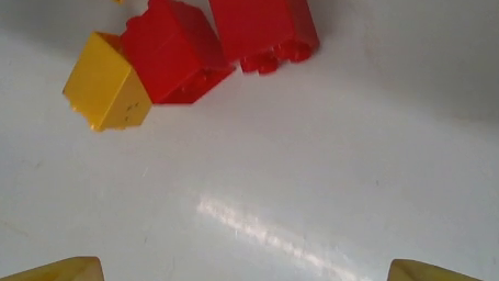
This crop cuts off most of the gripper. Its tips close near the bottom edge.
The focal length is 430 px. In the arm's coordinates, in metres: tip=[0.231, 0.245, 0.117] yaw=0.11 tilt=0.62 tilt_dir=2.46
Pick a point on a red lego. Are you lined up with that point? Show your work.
Red lego: pixel (267, 29)
Spot straight below the gripper: (352, 194)
Offset right in the picture ≈ -0.028 m
Offset up in the picture ≈ 0.068 m
Picture right, in the arm's axes = (cos(yaw), sin(yaw)) = (cos(0.11), sin(0.11)) = (0.994, 0.110)
Picture up, in the arm's axes = (-sin(yaw), cos(yaw)) = (-0.110, 0.994)
Move = offset right × picture right + offset up × picture up = -0.028 × (0.994, 0.110) + 0.068 × (-0.110, 0.994) = (-0.035, 0.065) m
Target = tip + move = (0.231, 0.245) + (-0.035, 0.065) = (0.196, 0.310) m
Distance to move = √((-0.035)² + 0.065²) = 0.074 m
Lined up (within 0.02 m)? 0.074 ≥ 0.02, so no
